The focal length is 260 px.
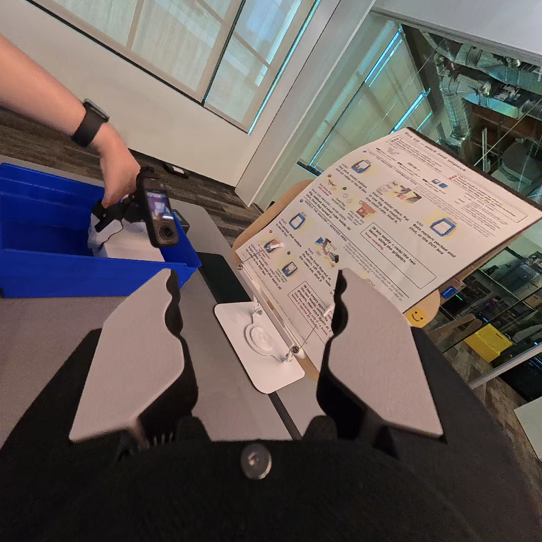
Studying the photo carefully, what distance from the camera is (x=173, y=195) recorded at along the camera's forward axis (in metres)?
2.614

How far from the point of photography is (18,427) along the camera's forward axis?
0.181 feet

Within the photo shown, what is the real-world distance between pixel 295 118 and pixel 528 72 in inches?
88.22

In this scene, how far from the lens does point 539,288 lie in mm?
4461

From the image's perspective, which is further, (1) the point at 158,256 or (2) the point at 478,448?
(1) the point at 158,256

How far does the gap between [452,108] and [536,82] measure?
5.954ft

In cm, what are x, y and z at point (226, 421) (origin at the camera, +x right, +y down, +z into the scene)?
(-7.3, 24.4, 40.4)

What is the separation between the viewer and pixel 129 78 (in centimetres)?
233.9

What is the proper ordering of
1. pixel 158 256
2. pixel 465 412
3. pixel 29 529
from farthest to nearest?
pixel 158 256, pixel 465 412, pixel 29 529

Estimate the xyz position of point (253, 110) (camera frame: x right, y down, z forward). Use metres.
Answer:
(-0.234, -1.970, 3.273)

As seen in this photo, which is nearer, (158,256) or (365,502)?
(365,502)

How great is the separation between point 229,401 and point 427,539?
17.52 inches

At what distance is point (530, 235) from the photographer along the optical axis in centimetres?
522.5

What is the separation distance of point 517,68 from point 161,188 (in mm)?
3831

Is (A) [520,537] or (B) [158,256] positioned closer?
(A) [520,537]

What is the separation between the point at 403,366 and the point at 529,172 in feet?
23.222

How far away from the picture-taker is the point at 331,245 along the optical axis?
0.458 meters

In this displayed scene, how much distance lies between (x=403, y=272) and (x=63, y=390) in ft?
1.382

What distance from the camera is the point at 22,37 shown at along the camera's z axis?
1.835m

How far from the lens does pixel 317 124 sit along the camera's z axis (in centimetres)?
345.7

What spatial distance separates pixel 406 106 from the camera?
4812 millimetres

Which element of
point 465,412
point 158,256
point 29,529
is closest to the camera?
point 29,529

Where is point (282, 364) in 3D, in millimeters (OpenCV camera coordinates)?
(23, 211, 571)
